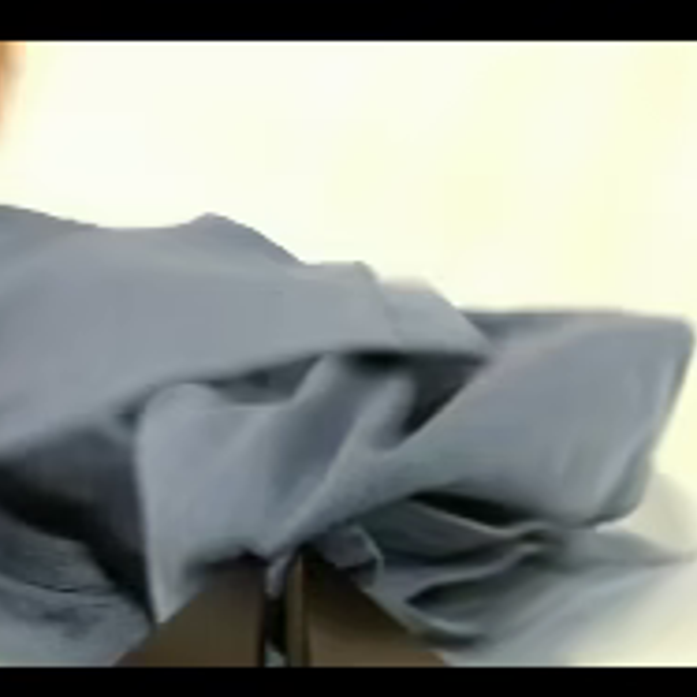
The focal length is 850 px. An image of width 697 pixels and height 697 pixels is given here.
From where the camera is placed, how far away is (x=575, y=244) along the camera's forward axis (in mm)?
423

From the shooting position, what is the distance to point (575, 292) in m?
0.422

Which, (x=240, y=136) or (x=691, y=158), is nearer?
(x=691, y=158)

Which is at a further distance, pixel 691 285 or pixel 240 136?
pixel 240 136

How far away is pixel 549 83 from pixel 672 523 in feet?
0.708

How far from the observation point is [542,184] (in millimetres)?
433

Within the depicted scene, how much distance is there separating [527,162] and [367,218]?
95mm

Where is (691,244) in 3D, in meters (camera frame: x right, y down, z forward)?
(0.149, -0.045, 0.395)

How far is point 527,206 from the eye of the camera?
43.7 centimetres

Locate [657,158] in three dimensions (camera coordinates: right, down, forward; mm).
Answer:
(137, -84, 403)

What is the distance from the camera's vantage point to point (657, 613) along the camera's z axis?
386 mm

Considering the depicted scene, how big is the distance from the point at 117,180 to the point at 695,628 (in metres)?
0.456

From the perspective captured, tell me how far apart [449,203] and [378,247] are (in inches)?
1.87

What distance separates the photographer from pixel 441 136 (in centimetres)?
46.4

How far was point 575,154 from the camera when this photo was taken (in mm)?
423

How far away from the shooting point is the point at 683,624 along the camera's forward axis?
39.0 cm

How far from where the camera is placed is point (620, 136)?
1.350ft

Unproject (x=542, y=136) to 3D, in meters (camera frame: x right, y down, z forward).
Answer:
(0.093, -0.103, 0.433)

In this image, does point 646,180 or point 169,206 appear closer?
point 646,180

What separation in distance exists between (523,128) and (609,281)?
8.9 cm

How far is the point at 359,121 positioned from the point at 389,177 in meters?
0.039
